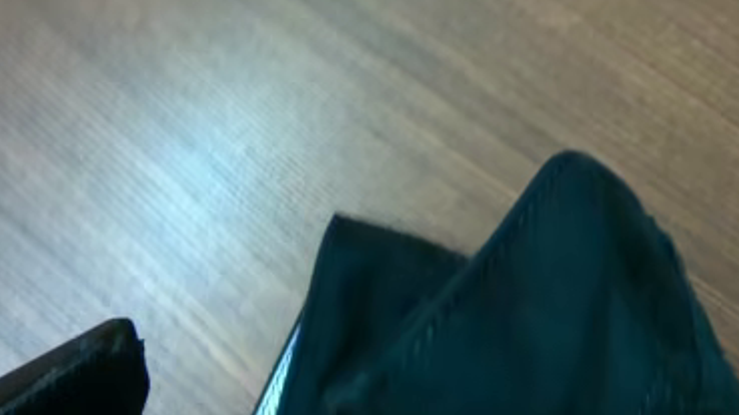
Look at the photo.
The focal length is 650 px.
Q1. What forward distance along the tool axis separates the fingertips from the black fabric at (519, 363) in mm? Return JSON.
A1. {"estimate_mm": 79}

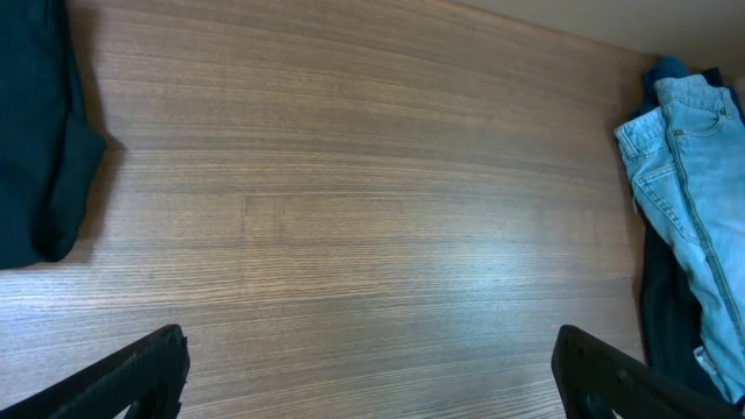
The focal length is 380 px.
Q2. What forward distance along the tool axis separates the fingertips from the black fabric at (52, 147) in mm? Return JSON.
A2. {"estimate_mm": 207}

